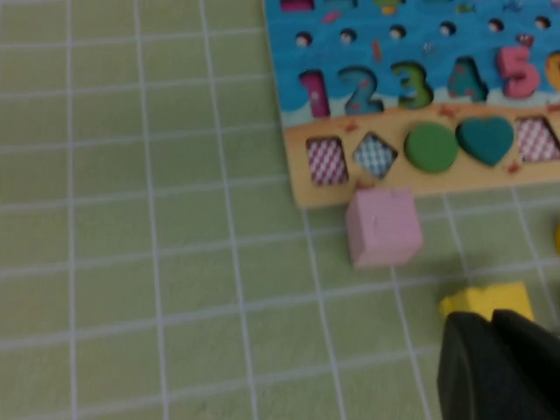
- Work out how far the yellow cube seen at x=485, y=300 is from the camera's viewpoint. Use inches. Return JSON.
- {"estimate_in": 12.1}
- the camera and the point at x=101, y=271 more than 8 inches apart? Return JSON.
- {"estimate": true}
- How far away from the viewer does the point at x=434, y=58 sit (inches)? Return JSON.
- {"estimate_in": 16.9}
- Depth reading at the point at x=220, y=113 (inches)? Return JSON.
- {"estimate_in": 15.5}
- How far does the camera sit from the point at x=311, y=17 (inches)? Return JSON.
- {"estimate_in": 17.2}
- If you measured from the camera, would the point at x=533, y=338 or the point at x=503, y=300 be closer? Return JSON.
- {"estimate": "point at x=533, y=338"}
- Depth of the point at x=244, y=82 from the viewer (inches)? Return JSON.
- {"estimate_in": 16.0}
